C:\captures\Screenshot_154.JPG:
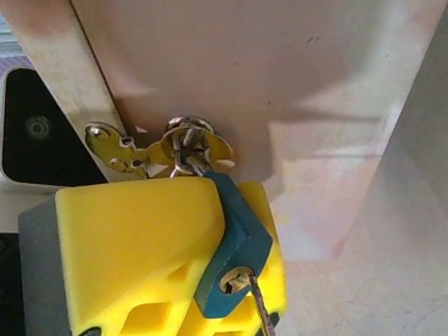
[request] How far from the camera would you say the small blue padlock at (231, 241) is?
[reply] 10.2 cm
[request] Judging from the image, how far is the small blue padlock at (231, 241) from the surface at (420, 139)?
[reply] 14.1 cm
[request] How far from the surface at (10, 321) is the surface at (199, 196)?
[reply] 7.6 cm
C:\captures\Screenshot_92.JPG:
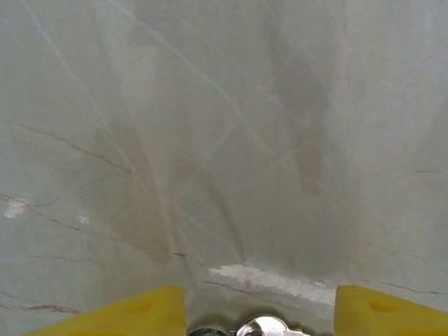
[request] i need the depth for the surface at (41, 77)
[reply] 8.3 cm
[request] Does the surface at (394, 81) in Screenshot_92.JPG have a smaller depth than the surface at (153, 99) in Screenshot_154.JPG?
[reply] Yes
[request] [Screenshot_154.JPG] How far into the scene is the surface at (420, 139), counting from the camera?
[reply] 20.9 cm
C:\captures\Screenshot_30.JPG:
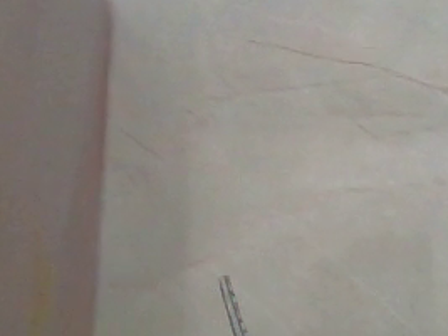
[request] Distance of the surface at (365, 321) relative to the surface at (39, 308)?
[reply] 7.7 cm
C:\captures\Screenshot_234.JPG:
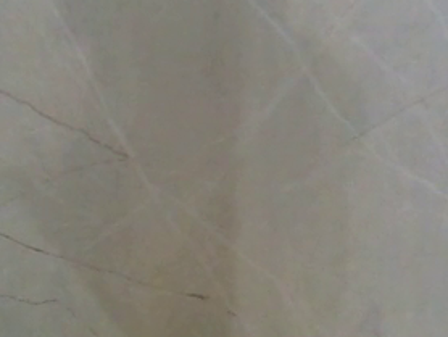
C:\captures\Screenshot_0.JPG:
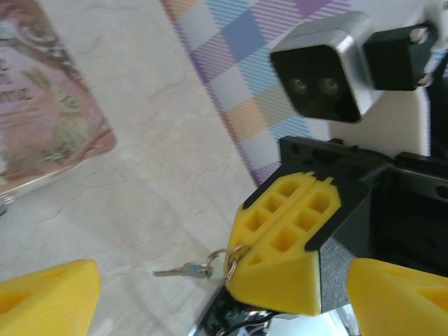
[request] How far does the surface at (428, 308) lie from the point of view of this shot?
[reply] 6.0 cm
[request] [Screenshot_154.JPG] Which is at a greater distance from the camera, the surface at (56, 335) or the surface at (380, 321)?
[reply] The surface at (380, 321)
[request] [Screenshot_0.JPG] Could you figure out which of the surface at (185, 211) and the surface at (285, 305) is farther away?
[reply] The surface at (185, 211)
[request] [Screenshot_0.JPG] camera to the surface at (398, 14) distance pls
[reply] 10.7 cm
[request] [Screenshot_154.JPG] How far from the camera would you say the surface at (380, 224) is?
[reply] 25.8 cm
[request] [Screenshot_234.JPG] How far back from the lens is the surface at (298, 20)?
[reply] 8.5 cm
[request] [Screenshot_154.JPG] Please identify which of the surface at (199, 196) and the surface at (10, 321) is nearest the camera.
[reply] The surface at (199, 196)
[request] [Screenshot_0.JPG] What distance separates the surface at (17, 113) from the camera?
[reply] 22.9 cm
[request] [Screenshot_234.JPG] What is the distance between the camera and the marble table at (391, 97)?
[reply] 8.8 cm
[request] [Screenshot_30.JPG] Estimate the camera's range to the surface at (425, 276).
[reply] 15.9 cm
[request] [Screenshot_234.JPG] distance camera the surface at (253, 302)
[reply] 9.4 cm
